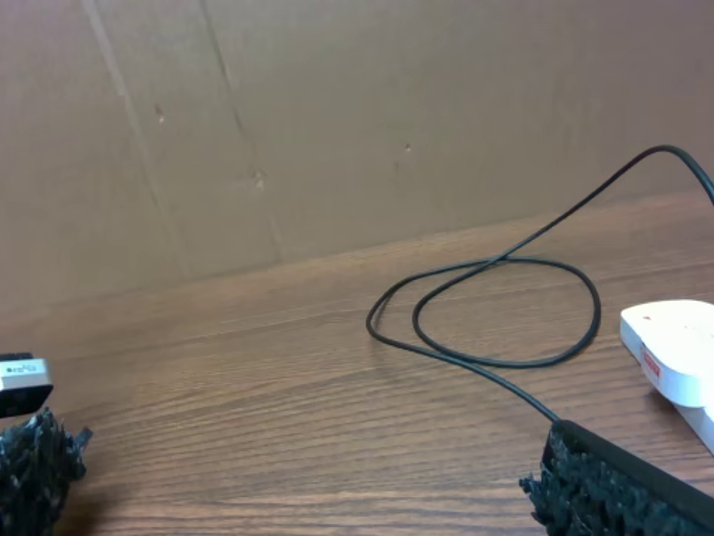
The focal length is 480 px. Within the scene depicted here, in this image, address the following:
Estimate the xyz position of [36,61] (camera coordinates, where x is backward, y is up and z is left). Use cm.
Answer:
(-56.0, 25.8, 40.0)

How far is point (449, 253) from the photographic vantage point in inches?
22.25

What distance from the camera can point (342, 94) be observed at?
0.563m

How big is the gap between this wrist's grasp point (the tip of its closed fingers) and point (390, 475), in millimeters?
240

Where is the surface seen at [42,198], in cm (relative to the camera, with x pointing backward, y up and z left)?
(-63.6, 9.8, 44.3)

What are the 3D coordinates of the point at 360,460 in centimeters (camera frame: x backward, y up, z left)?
(-32.6, -12.9, -0.2)

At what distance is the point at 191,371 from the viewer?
46.4 cm

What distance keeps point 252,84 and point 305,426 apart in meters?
0.402

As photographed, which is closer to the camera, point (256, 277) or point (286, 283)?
point (286, 283)

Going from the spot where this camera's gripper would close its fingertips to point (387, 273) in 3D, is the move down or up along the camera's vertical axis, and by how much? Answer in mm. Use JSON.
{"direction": "up", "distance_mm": 29}

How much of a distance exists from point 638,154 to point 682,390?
37.9 centimetres

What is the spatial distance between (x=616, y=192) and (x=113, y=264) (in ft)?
2.193

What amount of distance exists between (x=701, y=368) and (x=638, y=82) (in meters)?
0.389

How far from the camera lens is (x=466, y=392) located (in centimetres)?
36.3

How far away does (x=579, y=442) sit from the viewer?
8.7 cm

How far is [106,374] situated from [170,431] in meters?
0.151

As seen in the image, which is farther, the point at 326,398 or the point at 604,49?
the point at 604,49

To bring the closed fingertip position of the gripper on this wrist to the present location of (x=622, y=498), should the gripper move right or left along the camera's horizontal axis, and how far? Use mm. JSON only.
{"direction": "right", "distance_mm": 49}

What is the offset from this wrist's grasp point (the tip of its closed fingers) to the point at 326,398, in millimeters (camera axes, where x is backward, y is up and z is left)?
(-295, -70, 16)

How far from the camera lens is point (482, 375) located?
376 mm

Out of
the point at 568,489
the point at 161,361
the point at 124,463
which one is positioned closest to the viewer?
the point at 568,489

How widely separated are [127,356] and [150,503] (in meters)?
0.232

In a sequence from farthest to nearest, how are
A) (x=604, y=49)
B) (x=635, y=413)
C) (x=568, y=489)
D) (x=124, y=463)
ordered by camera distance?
(x=604, y=49)
(x=124, y=463)
(x=635, y=413)
(x=568, y=489)

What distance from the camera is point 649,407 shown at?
0.319 meters

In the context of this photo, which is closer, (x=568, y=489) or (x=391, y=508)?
(x=568, y=489)

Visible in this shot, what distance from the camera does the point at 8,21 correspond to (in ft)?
1.781

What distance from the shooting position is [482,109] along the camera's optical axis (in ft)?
1.850
